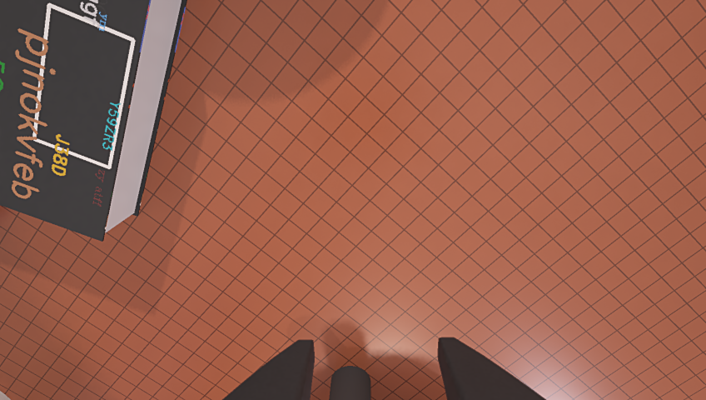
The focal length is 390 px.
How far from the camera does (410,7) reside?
0.177 m

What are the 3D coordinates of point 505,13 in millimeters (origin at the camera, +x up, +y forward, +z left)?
(84, 176, -69)

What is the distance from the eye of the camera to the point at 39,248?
8.96 inches

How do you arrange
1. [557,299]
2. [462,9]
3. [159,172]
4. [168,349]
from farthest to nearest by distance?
1. [168,349]
2. [557,299]
3. [159,172]
4. [462,9]

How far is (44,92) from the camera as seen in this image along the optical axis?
164mm

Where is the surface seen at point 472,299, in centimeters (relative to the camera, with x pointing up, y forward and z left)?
(-5.9, 23.1, -7.1)

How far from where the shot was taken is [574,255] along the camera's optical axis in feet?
0.717

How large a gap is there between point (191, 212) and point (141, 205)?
0.028m

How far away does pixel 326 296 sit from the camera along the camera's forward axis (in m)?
0.233

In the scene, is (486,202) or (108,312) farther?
(108,312)

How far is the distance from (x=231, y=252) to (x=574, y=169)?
192mm

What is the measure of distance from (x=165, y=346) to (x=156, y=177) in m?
0.115

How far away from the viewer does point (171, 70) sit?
0.621 feet

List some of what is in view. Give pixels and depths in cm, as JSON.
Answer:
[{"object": "cap", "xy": [350, 384], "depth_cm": 23.7}]

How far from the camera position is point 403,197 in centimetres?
20.9

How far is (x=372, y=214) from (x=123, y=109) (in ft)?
0.417

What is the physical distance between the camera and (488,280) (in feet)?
0.741

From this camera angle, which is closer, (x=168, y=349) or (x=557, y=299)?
(x=557, y=299)
